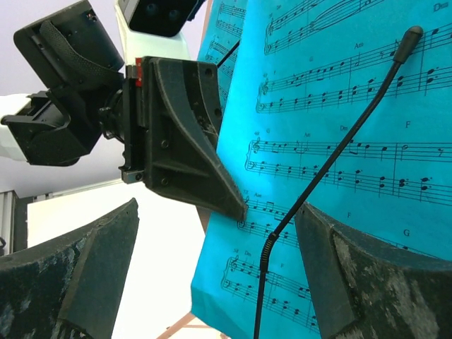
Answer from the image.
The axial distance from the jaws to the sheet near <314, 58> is 7.0 centimeters.
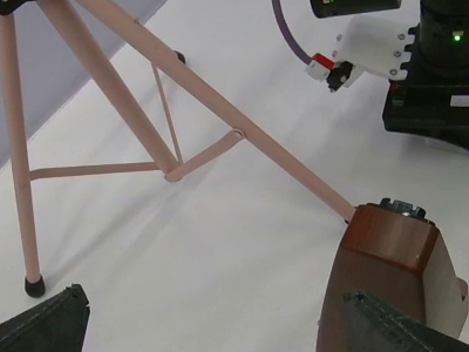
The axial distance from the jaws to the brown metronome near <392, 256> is 4.3 centimeters.
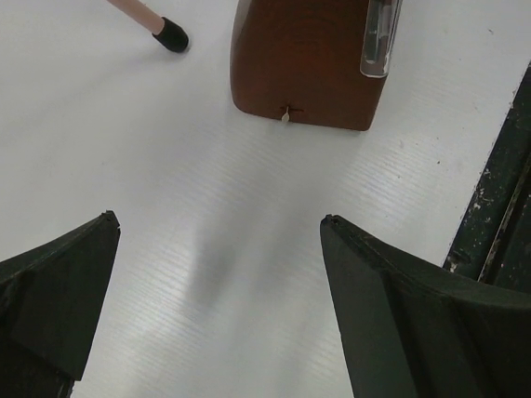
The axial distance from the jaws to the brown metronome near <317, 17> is 10.7 centimeters.
